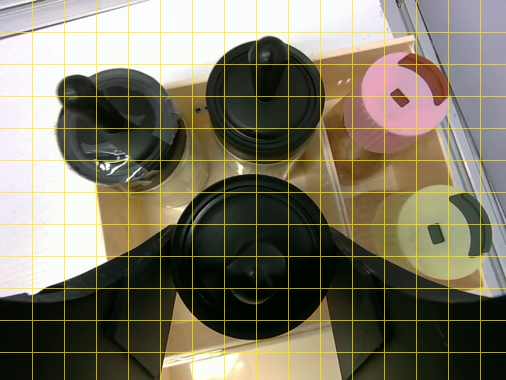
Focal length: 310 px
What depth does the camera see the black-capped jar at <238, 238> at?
0.109m
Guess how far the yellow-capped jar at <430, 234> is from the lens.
0.150m
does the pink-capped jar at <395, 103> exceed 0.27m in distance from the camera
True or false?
false
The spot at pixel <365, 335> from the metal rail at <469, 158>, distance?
0.275m
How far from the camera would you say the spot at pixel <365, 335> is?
0.085m
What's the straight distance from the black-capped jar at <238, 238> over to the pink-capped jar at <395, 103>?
0.111m
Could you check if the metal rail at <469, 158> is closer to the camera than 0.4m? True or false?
true
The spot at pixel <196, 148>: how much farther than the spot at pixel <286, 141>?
0.050m
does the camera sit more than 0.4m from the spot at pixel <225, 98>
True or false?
false
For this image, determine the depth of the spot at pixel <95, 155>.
0.152m
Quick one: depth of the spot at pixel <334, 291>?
0.119m
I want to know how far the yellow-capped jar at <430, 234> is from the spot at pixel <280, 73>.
0.104m
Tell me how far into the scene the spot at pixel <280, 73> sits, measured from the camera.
0.131m
